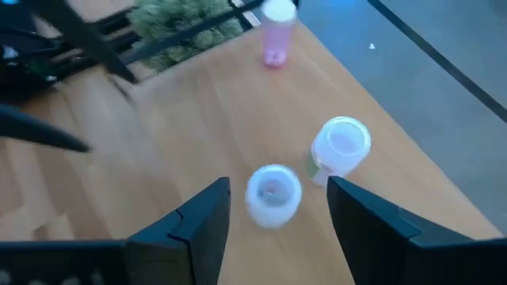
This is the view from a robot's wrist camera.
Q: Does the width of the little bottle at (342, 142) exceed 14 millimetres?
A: yes
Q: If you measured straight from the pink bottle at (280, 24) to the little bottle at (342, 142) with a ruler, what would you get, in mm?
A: The distance is about 112 millimetres.
